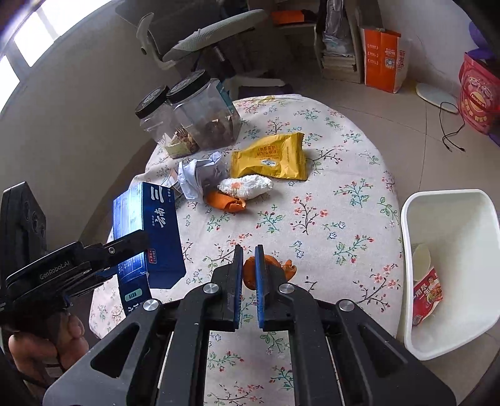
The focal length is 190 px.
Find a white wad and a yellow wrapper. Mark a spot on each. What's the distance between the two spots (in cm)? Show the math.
White wad: pixel (245, 186), depth ≈ 28.5 cm
Yellow wrapper: pixel (270, 156), depth ≈ 30.9 cm
Difference across the image ≈ 6.6 cm
Depth difference = 30.9 - 28.5 = 2.4 cm
Total distance = √(difference across the image² + depth difference²) = √(6.6² + 2.4²) = 7.0 cm
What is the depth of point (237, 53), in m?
1.028
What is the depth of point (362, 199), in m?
0.230
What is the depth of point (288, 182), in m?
0.291
